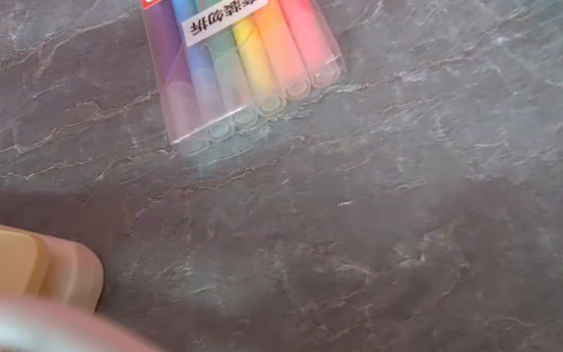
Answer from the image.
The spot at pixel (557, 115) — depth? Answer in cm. around 17.4 cm
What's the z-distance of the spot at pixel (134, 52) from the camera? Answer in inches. around 11.0 in
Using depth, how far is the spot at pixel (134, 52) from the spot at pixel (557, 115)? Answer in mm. around 241 mm
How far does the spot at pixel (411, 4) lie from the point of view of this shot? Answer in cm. around 22.2 cm
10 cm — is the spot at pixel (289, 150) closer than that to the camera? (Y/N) N
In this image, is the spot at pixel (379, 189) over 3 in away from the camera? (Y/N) Y
